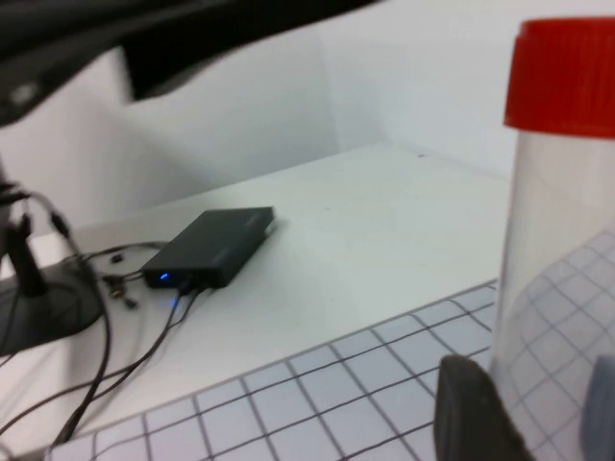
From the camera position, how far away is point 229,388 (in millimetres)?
456

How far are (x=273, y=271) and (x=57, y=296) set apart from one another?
0.25 m

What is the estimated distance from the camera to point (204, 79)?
1002mm

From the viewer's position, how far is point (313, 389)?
0.44 metres

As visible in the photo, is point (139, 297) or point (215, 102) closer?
point (139, 297)

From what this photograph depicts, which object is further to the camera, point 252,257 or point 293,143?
point 293,143

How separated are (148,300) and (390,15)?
56.6 centimetres

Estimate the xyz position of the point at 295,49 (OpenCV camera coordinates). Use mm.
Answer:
(-8, -341, 1058)

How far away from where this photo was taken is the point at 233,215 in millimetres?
740

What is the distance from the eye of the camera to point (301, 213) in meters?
0.77

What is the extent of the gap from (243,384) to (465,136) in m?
0.51

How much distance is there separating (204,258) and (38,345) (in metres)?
0.18

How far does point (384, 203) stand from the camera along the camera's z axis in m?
0.75

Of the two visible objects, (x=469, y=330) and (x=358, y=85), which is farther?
(x=358, y=85)

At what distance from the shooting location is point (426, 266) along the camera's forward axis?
0.58 meters

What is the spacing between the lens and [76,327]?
0.59 meters

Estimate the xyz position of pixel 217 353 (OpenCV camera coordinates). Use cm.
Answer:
(-7.1, 10.2, 50.3)
